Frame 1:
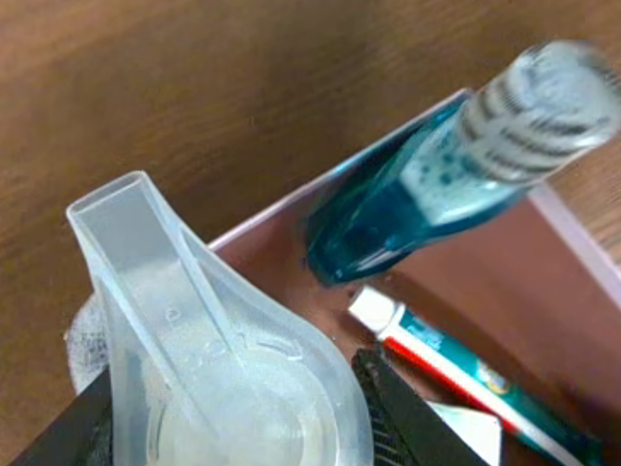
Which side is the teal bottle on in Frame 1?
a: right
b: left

a

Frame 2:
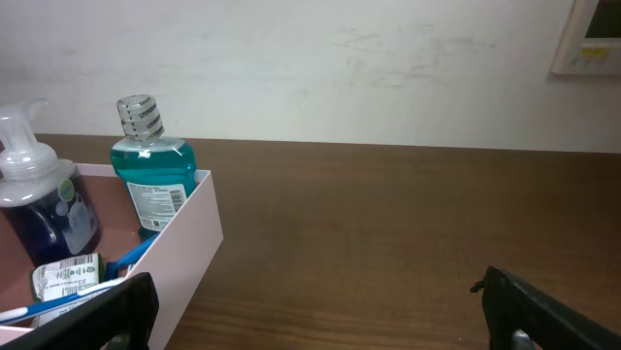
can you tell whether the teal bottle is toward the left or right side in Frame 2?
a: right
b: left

b

